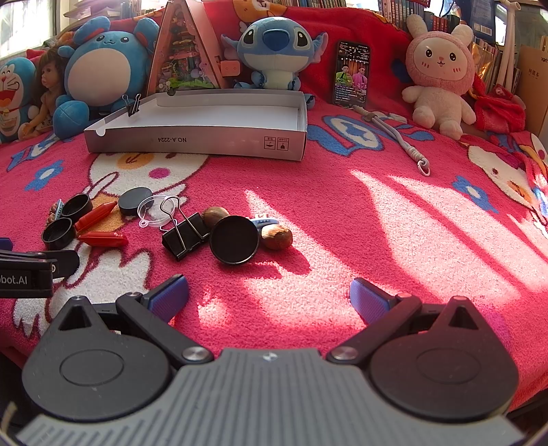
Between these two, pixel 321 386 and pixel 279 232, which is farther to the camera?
pixel 279 232

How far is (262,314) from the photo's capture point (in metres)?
0.137

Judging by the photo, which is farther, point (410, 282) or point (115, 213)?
point (115, 213)

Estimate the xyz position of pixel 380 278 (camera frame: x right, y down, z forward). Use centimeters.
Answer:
(7.4, 4.0, 15.7)

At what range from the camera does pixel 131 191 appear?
8.26 inches

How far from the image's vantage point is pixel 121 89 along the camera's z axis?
406 millimetres

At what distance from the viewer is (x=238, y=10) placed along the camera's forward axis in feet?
1.409

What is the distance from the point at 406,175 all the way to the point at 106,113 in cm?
58.0

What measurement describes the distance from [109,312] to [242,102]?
0.446 meters

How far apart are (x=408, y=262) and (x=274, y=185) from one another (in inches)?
5.43

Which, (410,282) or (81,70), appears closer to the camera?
(410,282)

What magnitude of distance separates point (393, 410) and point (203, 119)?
0.422 meters

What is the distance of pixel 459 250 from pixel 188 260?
0.720 ft

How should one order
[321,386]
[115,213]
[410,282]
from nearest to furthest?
1. [321,386]
2. [410,282]
3. [115,213]

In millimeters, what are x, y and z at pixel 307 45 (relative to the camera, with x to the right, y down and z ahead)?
(69, -325, 400)

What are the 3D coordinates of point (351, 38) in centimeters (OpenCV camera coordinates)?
(18.4, -40.6, 45.4)

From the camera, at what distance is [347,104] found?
1.659 feet

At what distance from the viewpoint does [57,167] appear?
26.5cm

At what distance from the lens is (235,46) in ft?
1.443

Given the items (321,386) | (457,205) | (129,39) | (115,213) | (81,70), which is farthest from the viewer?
(129,39)

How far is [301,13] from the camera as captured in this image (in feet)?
1.454

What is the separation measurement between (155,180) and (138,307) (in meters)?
0.189

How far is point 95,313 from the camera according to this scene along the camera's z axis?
66mm
